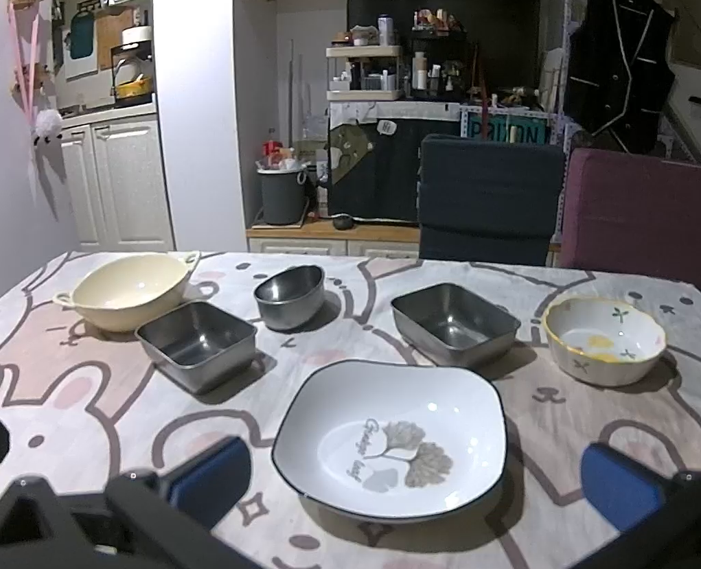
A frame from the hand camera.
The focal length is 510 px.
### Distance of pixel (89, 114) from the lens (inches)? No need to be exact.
99in or so.

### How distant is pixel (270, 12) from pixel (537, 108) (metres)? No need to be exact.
It's about 1.43m.

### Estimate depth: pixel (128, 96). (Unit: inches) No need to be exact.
The depth is 95in.

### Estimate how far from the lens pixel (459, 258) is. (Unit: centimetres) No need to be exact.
Its depth is about 144cm.

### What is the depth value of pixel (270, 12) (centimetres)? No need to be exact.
Close to 239cm.

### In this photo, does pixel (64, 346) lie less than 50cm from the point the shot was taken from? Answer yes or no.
No

